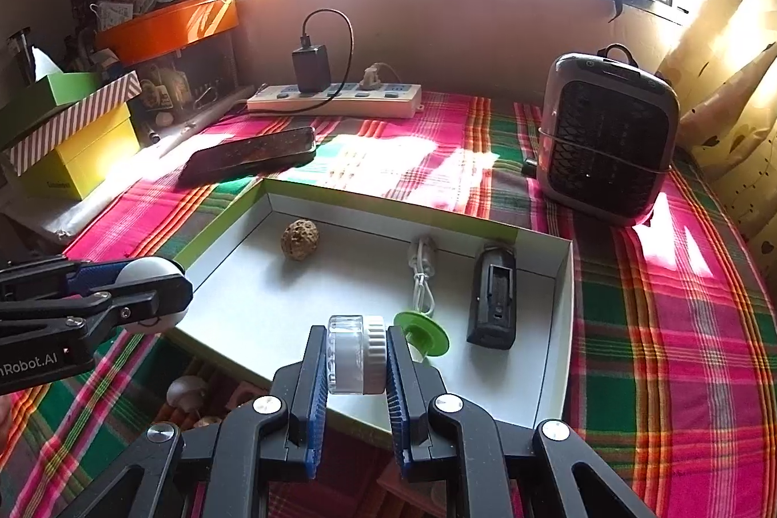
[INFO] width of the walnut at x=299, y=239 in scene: 0.030 m
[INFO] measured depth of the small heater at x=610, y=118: 0.196 m
